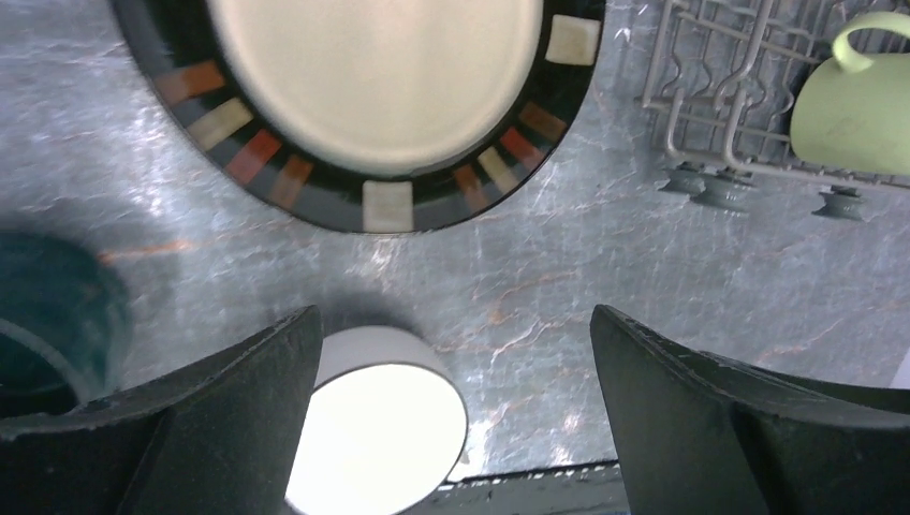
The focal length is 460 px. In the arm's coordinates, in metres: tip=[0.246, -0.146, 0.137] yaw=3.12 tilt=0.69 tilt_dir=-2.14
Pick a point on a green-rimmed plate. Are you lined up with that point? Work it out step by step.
Green-rimmed plate: pixel (349, 197)
Where the gripper would land if lowered straight down: (380, 240)
Error right in the image ≈ -0.013 m
Error up in the image ≈ 0.022 m
Image right, in the arm's axes = (cos(yaw), sin(yaw)) = (cos(3.12), sin(3.12)) = (-1.000, 0.022)
Image up, in the arm's axes = (-sin(yaw), cos(yaw)) = (-0.022, -1.000)
Move = error right × image right + error up × image up = -0.013 × (-1.000, 0.022) + 0.022 × (-0.022, -1.000) = (0.013, -0.022) m
Goal = tip + move = (0.246, -0.146) + (0.013, -0.022) = (0.259, -0.168) m
Distance to move = √(0.013² + (-0.022)²) = 0.026 m
Lined up (within 0.02 m)? 0.026 ≥ 0.02, so no
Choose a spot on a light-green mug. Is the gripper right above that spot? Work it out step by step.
Light-green mug: pixel (851, 112)
Where the gripper would land if lowered straight down: (380, 240)
Error right in the image ≈ 0.325 m
Error up in the image ≈ 0.060 m
Image right, in the arm's axes = (cos(yaw), sin(yaw)) = (cos(3.12), sin(3.12)) = (-1.000, 0.022)
Image up, in the arm's axes = (-sin(yaw), cos(yaw)) = (-0.022, -1.000)
Move = error right × image right + error up × image up = 0.325 × (-1.000, 0.022) + 0.060 × (-0.022, -1.000) = (-0.326, -0.053) m
Goal = tip + move = (0.246, -0.146) + (-0.326, -0.053) = (-0.080, -0.199) m
Distance to move = √((-0.326)² + (-0.053)²) = 0.330 m
Lined up (within 0.02 m)? 0.330 ≥ 0.02, so no
